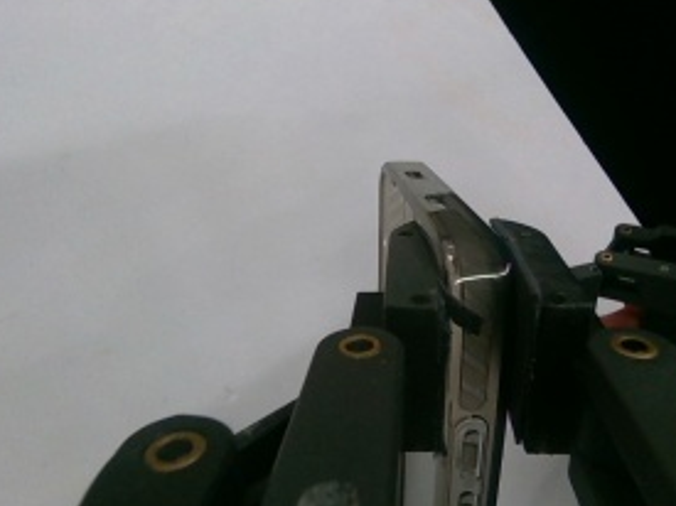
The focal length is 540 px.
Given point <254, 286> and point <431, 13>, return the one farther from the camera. point <431, 13>
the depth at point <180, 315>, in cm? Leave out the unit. 23.4
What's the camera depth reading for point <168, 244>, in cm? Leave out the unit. 24.4
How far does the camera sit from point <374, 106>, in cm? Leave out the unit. 34.5
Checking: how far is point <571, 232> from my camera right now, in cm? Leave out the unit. 40.2
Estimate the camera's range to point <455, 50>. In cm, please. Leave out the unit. 41.7
